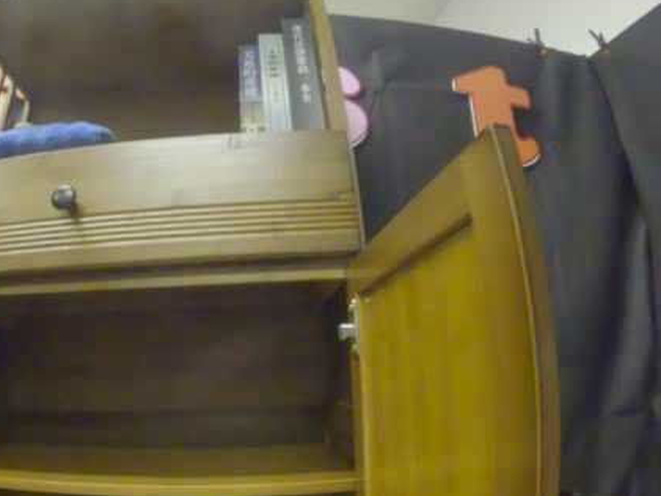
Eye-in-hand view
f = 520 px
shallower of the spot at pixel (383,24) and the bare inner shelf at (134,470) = bare inner shelf at (134,470)
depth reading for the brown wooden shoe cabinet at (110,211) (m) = 0.45
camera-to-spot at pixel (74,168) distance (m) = 0.46
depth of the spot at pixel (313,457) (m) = 0.54
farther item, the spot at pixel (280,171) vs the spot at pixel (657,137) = spot at pixel (657,137)
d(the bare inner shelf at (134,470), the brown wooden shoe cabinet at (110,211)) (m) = 0.31
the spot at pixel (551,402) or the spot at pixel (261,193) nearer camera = spot at pixel (551,402)
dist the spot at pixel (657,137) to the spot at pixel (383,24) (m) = 0.70
